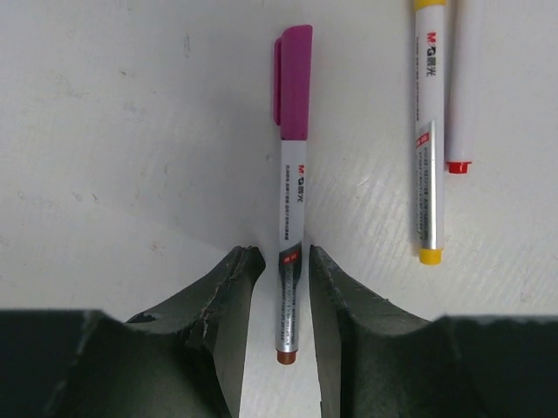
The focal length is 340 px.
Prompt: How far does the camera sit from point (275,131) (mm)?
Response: 141 millimetres

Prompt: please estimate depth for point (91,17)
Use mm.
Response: 133 millimetres

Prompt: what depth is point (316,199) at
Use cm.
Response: 14.6 centimetres

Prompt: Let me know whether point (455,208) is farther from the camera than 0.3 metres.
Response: No

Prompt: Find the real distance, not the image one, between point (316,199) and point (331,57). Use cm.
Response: 5.7 centimetres

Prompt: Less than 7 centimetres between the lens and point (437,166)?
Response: No

